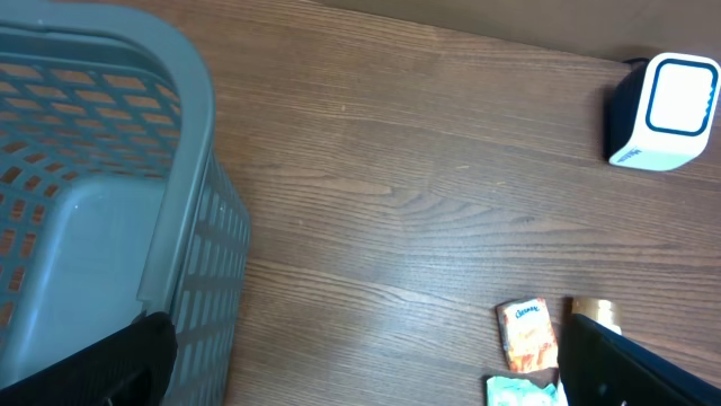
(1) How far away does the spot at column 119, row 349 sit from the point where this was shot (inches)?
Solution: 3.0 inches
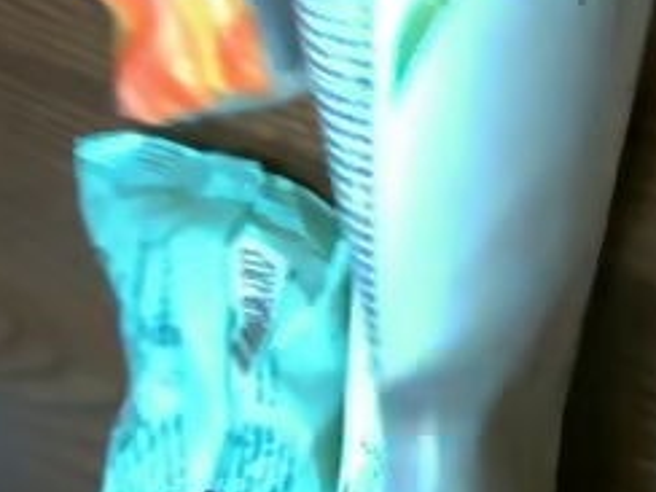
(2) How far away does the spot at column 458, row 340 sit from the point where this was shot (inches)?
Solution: 4.2 inches
